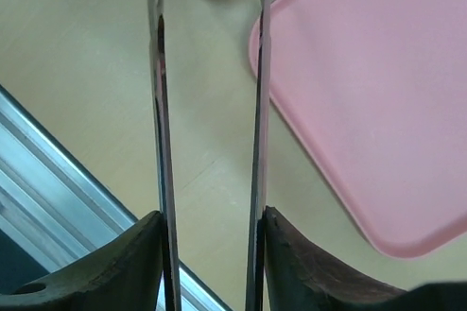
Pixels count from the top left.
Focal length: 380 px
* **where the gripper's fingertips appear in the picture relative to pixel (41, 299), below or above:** Above
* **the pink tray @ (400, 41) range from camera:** 25.3 cm
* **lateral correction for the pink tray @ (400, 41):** Right
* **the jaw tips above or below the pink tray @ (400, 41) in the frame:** Below
